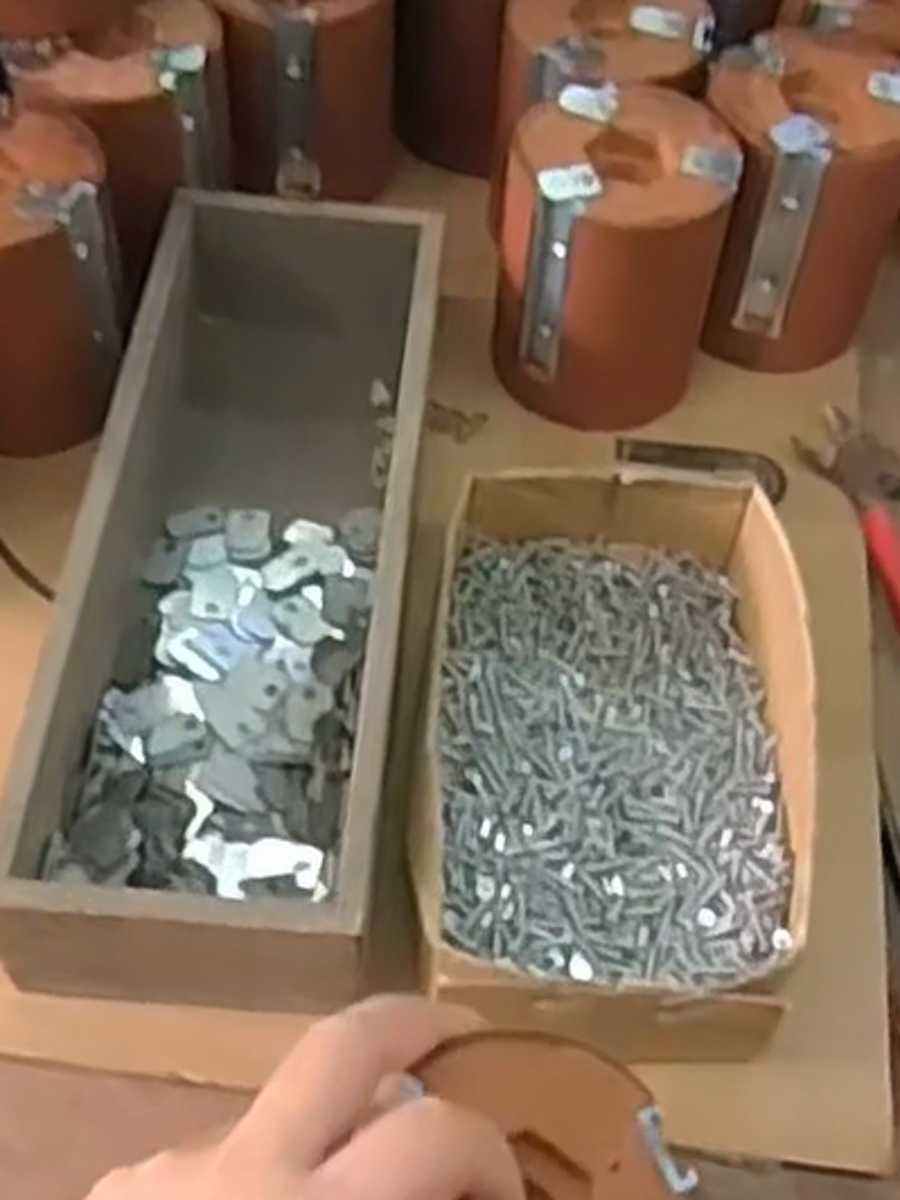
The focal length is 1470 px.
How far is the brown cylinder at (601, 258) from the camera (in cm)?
54.0
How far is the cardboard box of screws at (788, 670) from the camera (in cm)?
45.1
